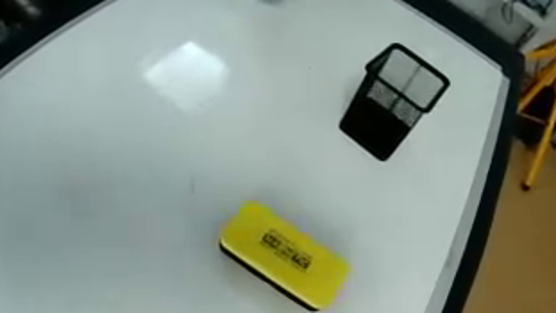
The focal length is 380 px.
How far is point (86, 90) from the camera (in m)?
0.361
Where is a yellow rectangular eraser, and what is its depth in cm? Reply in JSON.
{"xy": [279, 254], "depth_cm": 30.7}
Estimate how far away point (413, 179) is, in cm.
43.5
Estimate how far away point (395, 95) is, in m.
0.364
